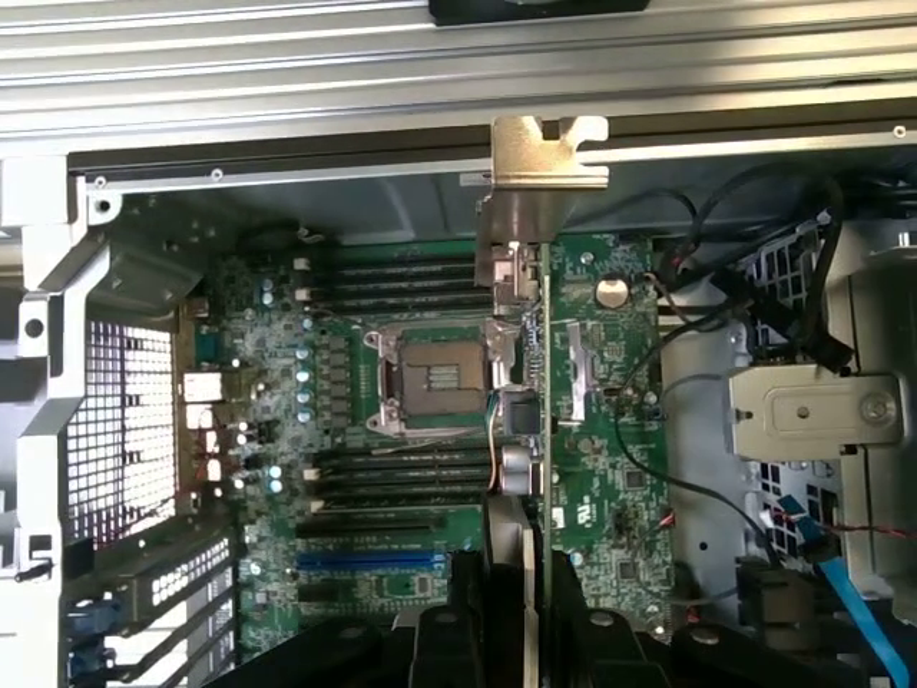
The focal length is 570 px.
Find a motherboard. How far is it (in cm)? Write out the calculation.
Pixel: (383, 386)
Edges: (201, 451), (661, 426)
Size in the image = sqrt((661 - 201)**2 + (451 - 426)**2) = 461 px
Physical size ~ 29.9 cm
Depth = focal length * physical size / size in the image = 570 * 29.9 / 461 = 37.0 cm
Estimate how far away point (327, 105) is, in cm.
40.8
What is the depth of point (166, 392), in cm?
33.6
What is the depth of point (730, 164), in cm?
24.0
